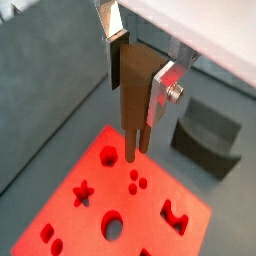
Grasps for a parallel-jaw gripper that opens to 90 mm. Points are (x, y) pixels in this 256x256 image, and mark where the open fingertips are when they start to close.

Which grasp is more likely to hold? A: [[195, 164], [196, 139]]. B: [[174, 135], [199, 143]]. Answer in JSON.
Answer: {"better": "A", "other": "too_narrow"}

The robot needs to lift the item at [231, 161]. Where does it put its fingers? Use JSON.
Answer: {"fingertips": [[187, 160], [201, 139]]}

